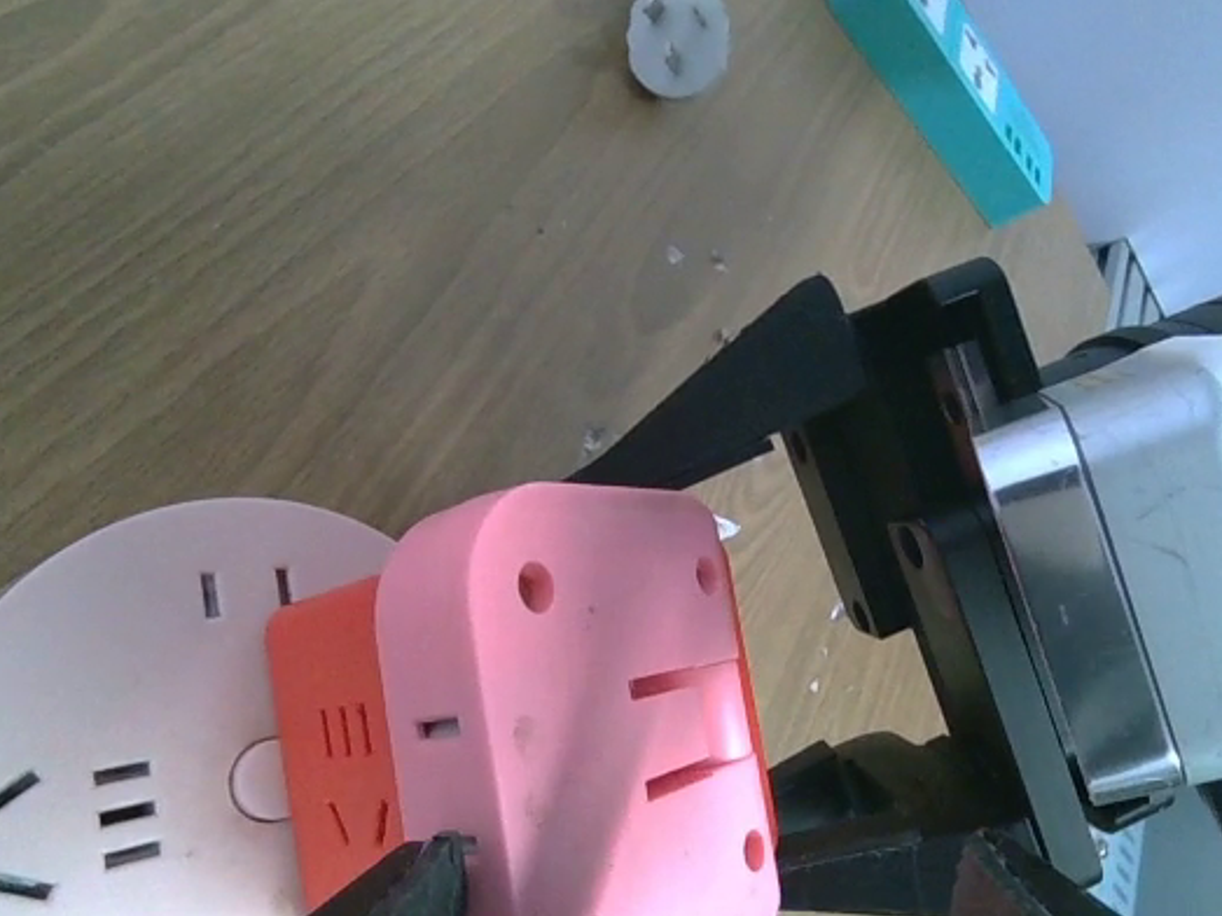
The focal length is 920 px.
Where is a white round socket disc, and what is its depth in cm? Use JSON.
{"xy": [681, 31], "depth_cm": 29.0}
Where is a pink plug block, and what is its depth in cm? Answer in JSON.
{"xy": [566, 683], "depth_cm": 10.9}
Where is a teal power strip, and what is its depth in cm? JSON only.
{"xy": [924, 47], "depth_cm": 41.5}
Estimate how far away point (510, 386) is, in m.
0.246
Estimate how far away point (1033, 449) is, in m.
0.134
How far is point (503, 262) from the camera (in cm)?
25.1
